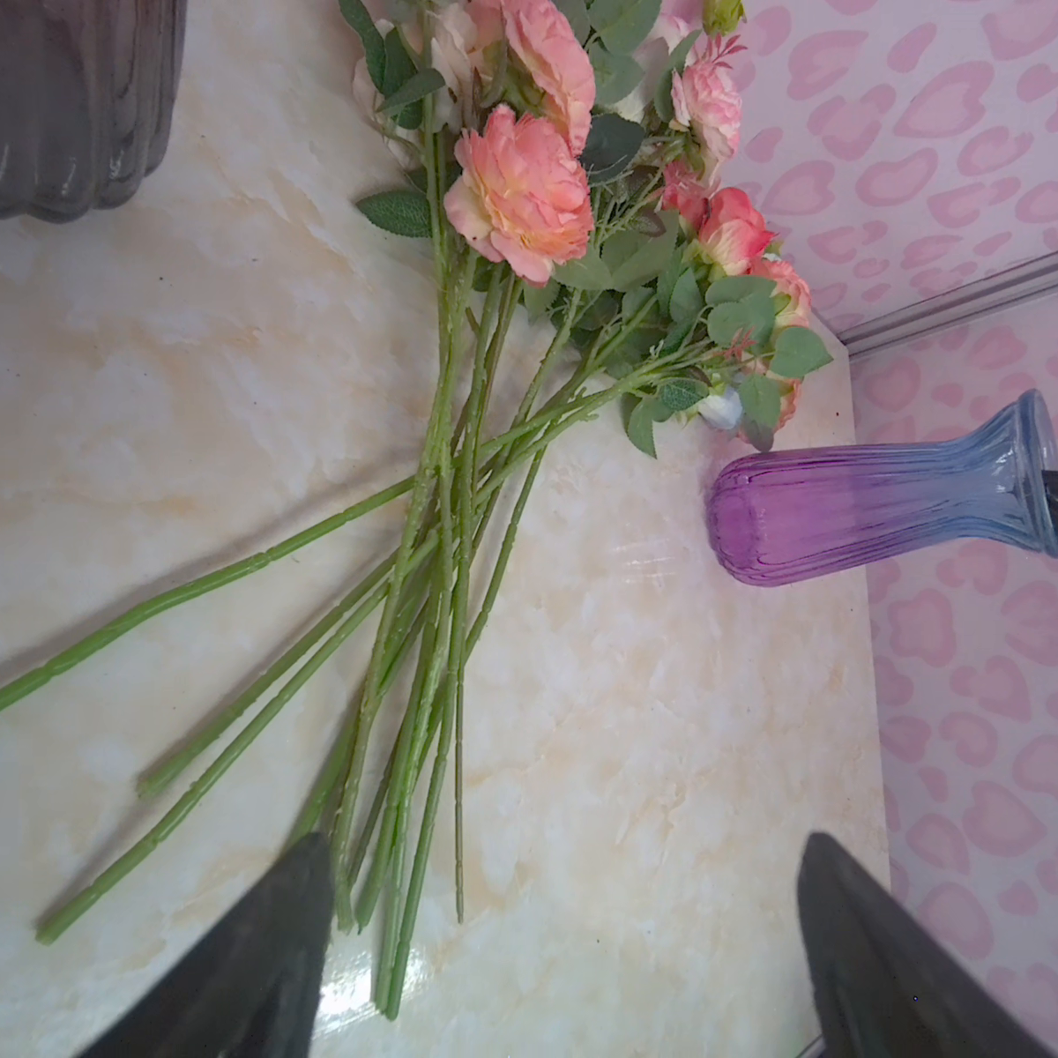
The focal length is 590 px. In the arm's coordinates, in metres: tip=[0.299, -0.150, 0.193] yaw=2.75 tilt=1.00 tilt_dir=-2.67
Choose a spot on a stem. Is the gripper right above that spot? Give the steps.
Stem: pixel (74, 655)
Going straight down, the gripper lands at: (209, 767)
Offset right in the image ≈ -0.042 m
Offset up in the image ≈ 0.036 m
Image right, in the arm's axes = (cos(yaw), sin(yaw)) = (cos(2.75), sin(2.75)) = (-0.924, 0.382)
Image up, in the arm's axes = (-sin(yaw), cos(yaw)) = (-0.382, -0.924)
Move = offset right × image right + offset up × image up = -0.042 × (-0.924, 0.382) + 0.036 × (-0.382, -0.924) = (0.025, -0.049) m
Target = tip + move = (0.299, -0.150) + (0.025, -0.049) = (0.324, -0.199) m
Length of the move = √(0.025² + (-0.049)²) = 0.055 m
Lined up (within 0.02 m)? 0.055 ≥ 0.02, so no
